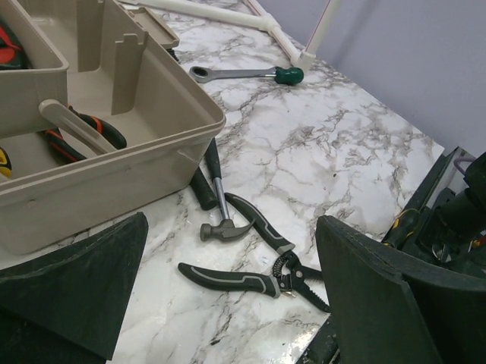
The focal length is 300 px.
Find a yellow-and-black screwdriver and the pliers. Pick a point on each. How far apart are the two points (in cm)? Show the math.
Yellow-and-black screwdriver: at (404, 225), depth ≈ 43.4 cm
Pliers: at (276, 283), depth ≈ 30.4 cm
Gap in the image plane ≈ 20.7 cm
Depth gap = 43.4 - 30.4 = 13.0 cm
Distance = √(gap in the image plane² + depth gap²) = √(20.7² + 13.0²) = 24.4 cm
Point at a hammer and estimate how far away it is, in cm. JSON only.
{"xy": [225, 231], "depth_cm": 32.0}
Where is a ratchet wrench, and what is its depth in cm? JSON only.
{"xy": [291, 76], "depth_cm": 60.7}
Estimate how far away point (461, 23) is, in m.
0.600
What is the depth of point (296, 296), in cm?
31.3
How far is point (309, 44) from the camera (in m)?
0.634
